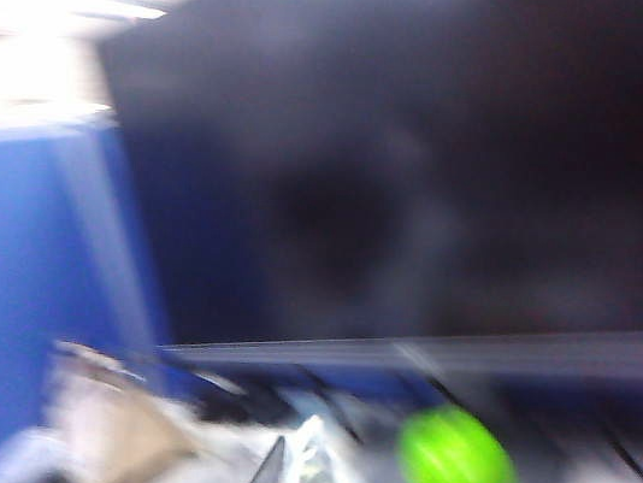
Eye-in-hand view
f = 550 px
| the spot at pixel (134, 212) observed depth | 61.1 centimetres |
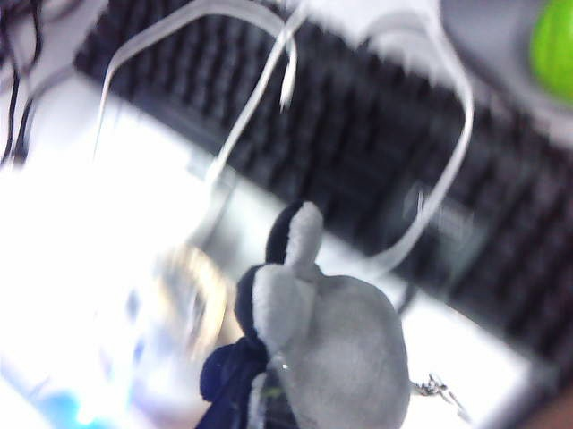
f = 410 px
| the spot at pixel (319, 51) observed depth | 28.7 centimetres |
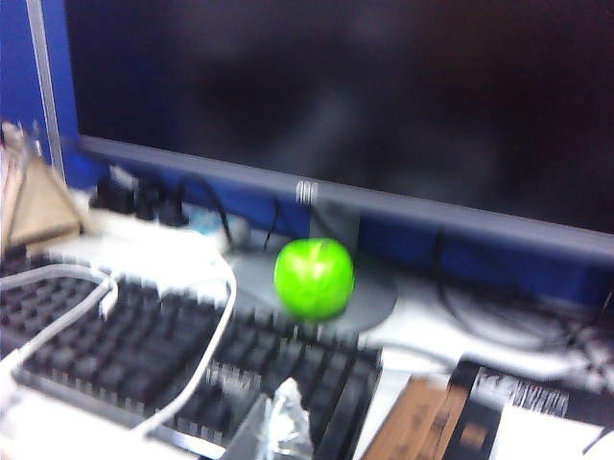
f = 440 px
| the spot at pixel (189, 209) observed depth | 63.8 centimetres |
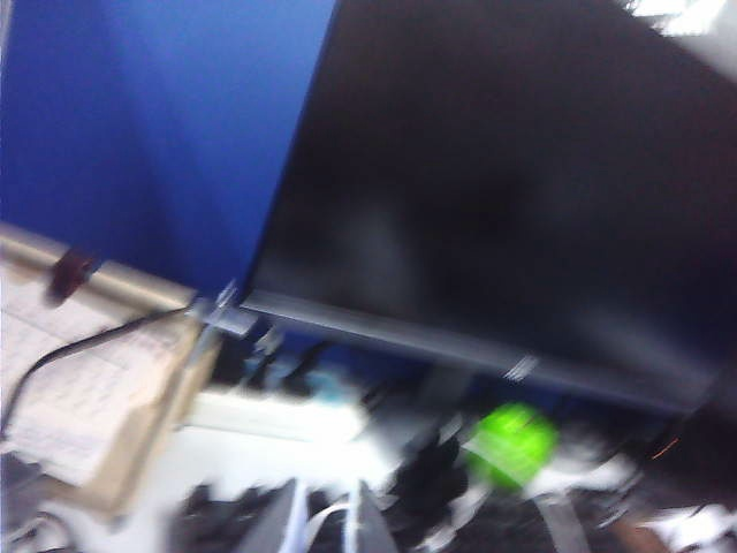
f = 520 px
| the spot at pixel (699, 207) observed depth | 55.5 centimetres |
